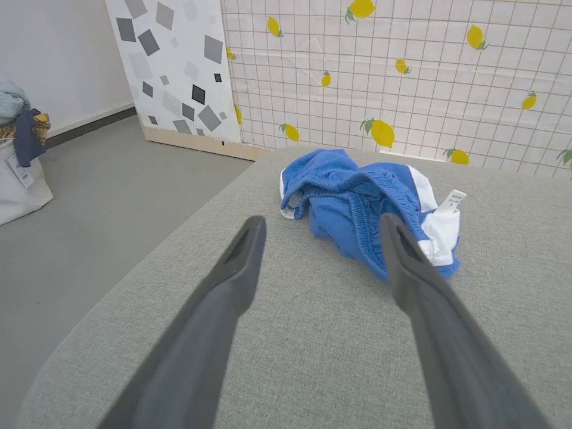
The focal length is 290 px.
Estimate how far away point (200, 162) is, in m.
1.281
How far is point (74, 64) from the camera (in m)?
1.388
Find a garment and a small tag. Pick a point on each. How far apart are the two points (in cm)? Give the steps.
Garment: pixel (345, 194), depth ≈ 27.9 cm
Small tag: pixel (22, 174), depth ≈ 93.4 cm
Gap across the image ≈ 98.1 cm
Depth gap = 93.4 - 27.9 = 65.5 cm
Total distance = √(gap across the image² + depth gap²) = √(98.1² + 65.5²) = 118.0 cm
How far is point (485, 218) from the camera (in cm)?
32.9
